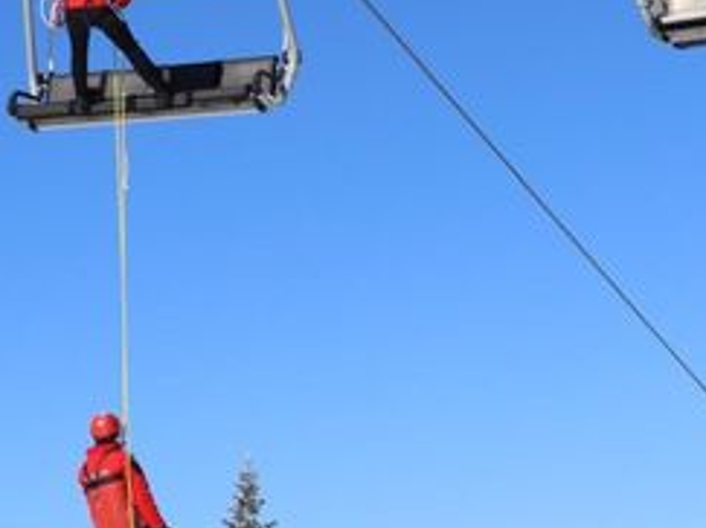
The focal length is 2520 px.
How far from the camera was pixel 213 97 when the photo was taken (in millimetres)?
17046

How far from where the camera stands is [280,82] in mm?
16916

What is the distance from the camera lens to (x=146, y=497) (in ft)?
50.3

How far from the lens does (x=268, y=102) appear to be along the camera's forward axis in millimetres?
16905

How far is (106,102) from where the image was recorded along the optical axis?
56.0 feet

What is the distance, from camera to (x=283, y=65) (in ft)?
55.5
